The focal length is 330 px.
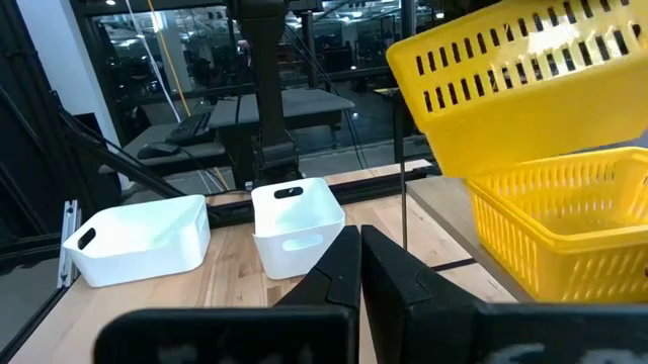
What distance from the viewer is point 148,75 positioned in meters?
3.306

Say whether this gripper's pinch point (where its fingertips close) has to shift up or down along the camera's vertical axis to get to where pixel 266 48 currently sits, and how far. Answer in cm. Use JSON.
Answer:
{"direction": "up", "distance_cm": 23.4}

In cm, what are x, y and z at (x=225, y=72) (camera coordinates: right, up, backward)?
(-108.9, 114.0, -337.6)

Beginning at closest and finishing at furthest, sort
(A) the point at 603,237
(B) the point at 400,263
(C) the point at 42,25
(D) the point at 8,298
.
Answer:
(B) the point at 400,263
(A) the point at 603,237
(D) the point at 8,298
(C) the point at 42,25

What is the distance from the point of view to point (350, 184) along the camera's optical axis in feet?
2.532

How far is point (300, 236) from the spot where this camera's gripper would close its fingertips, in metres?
0.370

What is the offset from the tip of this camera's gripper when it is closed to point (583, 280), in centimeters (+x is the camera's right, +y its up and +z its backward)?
(14.5, -4.2, -9.0)

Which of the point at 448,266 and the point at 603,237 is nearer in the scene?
the point at 603,237

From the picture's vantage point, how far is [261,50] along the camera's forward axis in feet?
1.710

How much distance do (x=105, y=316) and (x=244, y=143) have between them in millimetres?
618

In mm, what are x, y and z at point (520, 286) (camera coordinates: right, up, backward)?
(136, -75, -232)

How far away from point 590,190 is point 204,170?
0.963 meters

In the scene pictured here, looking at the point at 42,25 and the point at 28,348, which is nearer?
the point at 28,348

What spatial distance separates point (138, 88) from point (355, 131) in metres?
2.306

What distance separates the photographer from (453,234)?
0.309 meters

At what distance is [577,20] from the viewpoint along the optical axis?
19.7cm

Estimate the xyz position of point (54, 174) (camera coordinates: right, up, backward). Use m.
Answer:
(-0.503, 0.015, -0.590)

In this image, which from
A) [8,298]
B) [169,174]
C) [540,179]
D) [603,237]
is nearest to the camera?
[603,237]

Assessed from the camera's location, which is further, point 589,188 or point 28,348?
point 28,348

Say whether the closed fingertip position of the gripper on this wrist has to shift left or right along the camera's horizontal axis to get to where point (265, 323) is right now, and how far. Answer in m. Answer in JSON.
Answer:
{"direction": "left", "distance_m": 0.017}

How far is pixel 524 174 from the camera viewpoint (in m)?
0.303

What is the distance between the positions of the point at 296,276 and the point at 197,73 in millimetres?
3384

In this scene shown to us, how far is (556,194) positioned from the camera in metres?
0.311

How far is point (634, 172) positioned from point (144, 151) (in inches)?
43.15

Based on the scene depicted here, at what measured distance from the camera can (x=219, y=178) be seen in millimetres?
1035

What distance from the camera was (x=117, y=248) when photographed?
0.579 m

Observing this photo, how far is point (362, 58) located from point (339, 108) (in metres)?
2.607
